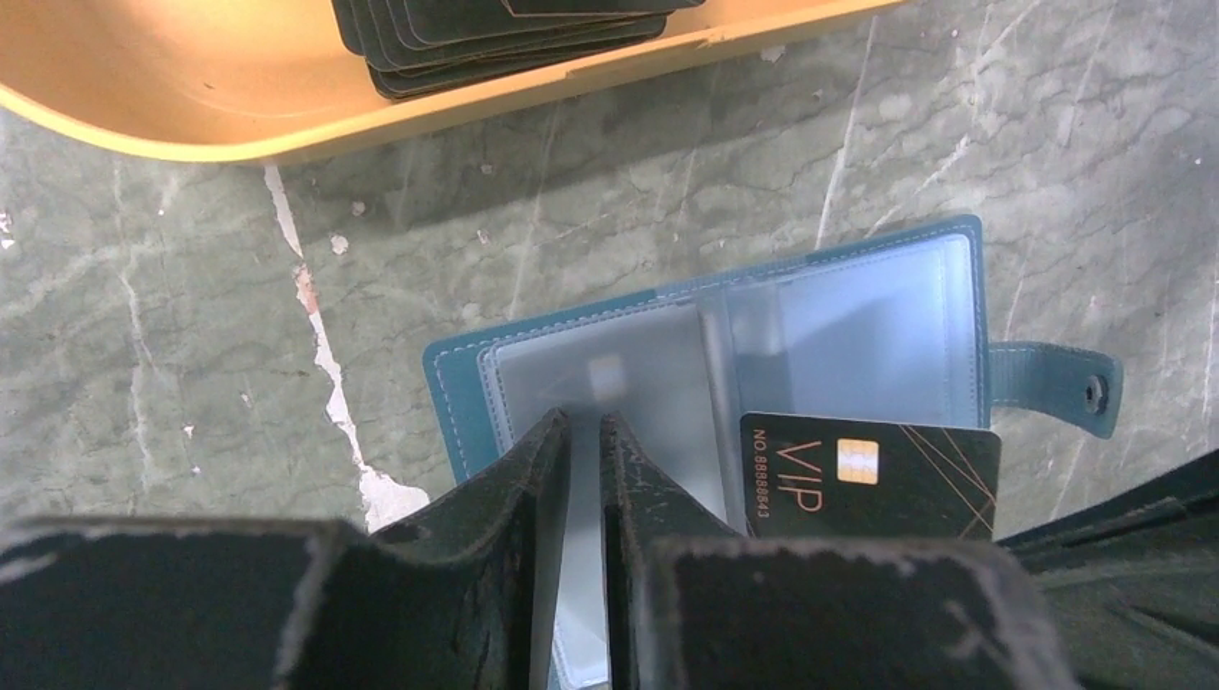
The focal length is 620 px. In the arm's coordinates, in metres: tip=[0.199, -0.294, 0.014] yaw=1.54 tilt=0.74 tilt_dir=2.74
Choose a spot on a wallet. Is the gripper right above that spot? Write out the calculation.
Wallet: at (835, 331)
Where the gripper would land: (572, 410)
Gap right in the image ≈ 0.071 m
Gap up in the image ≈ 0.018 m
Image right, in the arm's axes = (cos(yaw), sin(yaw)) = (cos(1.54), sin(1.54)) = (0.031, 1.000)
Image up, in the arm's axes = (-sin(yaw), cos(yaw)) = (-1.000, 0.031)
Move = gap right × image right + gap up × image up = 0.071 × (0.031, 1.000) + 0.018 × (-1.000, 0.031) = (-0.016, 0.072) m
New position = tip + move = (0.199, -0.294) + (-0.016, 0.072) = (0.183, -0.222) m
Length of the move = √((-0.016)² + 0.072²) = 0.074 m
Lined up (within 0.02 m)? 0.074 ≥ 0.02, so no
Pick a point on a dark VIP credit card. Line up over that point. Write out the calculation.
Dark VIP credit card: at (848, 477)
Where the gripper would land: (572, 410)
Gap right in the image ≈ 0.053 m
Gap up in the image ≈ -0.009 m
Image right, in the arm's axes = (cos(yaw), sin(yaw)) = (cos(1.54), sin(1.54)) = (0.031, 1.000)
Image up, in the arm's axes = (-sin(yaw), cos(yaw)) = (-1.000, 0.031)
Move = gap right × image right + gap up × image up = 0.053 × (0.031, 1.000) + (-0.009) × (-1.000, 0.031) = (0.011, 0.053) m
New position = tip + move = (0.199, -0.294) + (0.011, 0.053) = (0.210, -0.241) m
Length of the move = √(0.011² + 0.053²) = 0.054 m
Lined up to begin with (within 0.02 m)? 0.054 ≥ 0.02, so no
